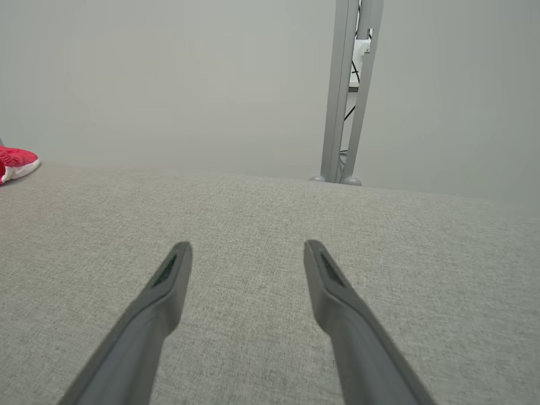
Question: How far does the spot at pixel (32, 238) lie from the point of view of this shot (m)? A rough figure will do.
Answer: The spot at pixel (32, 238) sits 0.21m from the camera.

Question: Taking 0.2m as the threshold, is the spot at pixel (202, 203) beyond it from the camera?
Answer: Yep.

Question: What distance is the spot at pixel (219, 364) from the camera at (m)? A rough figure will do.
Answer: The photo places the spot at pixel (219, 364) at a depth of 0.13m.

